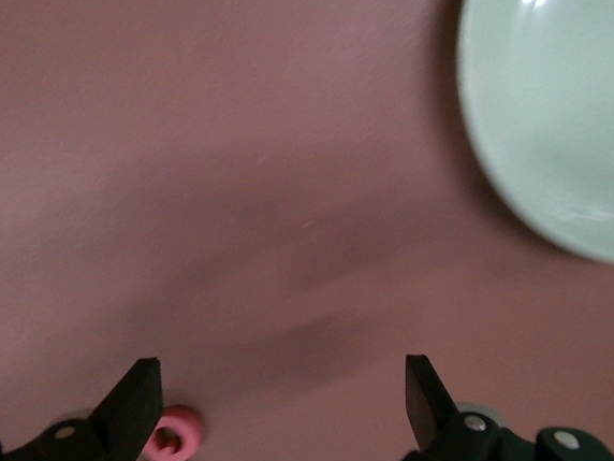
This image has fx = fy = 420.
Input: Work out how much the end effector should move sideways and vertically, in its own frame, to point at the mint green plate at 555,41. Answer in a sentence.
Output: Aligning the claw with the mint green plate at 555,41 in the end effector's frame takes 12.4 cm to the right and 13.4 cm up.
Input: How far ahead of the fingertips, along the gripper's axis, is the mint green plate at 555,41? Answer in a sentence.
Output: Depth-wise, along the approach, the mint green plate at 555,41 lies in front of the fingers by 4.0 cm.
